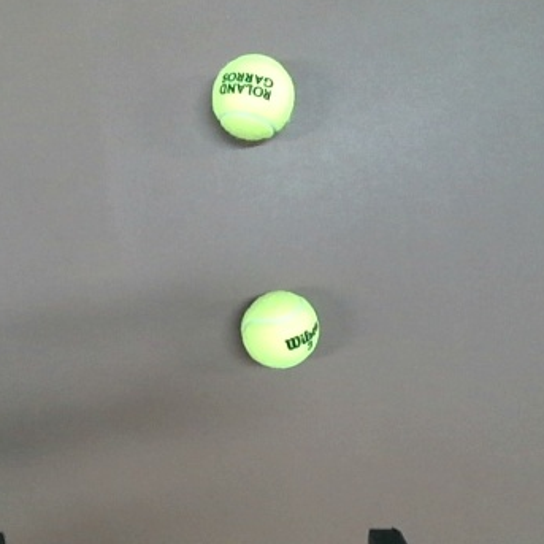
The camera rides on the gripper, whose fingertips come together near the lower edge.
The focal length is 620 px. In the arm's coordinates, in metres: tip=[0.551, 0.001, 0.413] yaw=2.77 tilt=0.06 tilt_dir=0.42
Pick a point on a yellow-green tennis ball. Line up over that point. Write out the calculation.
Yellow-green tennis ball: pixel (254, 89)
Where the gripper would land: (232, 311)
Gap right in the picture ≈ 0.022 m
Gap up in the picture ≈ 0.185 m
Picture right, in the arm's axes = (cos(yaw), sin(yaw)) = (cos(2.77), sin(2.77)) = (-0.932, 0.363)
Picture up, in the arm's axes = (-sin(yaw), cos(yaw)) = (-0.363, -0.932)
Move = gap right × picture right + gap up × picture up = 0.022 × (-0.932, 0.363) + 0.185 × (-0.363, -0.932) = (-0.088, -0.164) m
Goal = tip + move = (0.551, 0.001) + (-0.088, -0.164) = (0.463, -0.163) m
Distance to move = √((-0.088)² + (-0.164)²) = 0.186 m
Lined up to begin with (within 0.02 m)? 0.186 ≥ 0.02, so no
